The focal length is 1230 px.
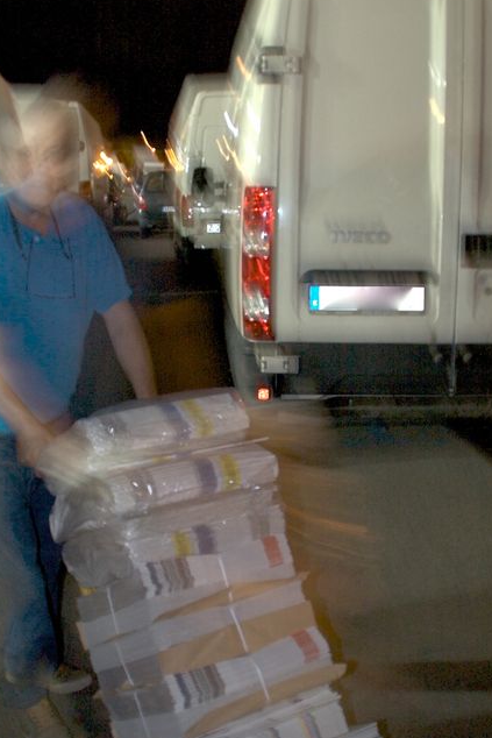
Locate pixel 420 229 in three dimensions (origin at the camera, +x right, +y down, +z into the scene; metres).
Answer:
(0.93, -0.74, 6.57)

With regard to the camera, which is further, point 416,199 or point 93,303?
point 416,199

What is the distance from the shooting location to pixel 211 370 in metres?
10.6

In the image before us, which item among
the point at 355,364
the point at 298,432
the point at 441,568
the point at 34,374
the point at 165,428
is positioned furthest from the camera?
the point at 298,432

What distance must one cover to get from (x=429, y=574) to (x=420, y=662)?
1023 mm

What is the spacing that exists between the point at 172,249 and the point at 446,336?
18473 millimetres

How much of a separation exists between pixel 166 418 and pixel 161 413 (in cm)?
2

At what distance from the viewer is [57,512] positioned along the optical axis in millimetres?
3129

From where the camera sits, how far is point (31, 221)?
12.2 ft

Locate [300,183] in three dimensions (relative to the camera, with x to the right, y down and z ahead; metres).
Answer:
(0.29, -0.98, 6.49)

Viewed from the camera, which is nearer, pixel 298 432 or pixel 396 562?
pixel 396 562

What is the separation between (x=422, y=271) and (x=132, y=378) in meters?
2.96

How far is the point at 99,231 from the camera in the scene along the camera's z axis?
3910 mm

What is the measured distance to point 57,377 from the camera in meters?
3.81

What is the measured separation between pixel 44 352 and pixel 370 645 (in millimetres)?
1896

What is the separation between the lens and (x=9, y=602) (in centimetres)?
384

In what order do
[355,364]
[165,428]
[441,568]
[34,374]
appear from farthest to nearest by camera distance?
1. [355,364]
2. [441,568]
3. [34,374]
4. [165,428]

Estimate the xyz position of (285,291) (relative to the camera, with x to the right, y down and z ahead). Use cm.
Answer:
(21, -41, 659)

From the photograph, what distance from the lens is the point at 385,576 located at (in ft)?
18.5

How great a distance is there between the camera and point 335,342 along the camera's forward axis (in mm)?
6651

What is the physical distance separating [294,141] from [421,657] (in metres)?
2.93

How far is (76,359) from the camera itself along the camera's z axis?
152 inches

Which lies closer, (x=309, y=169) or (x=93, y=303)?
(x=93, y=303)
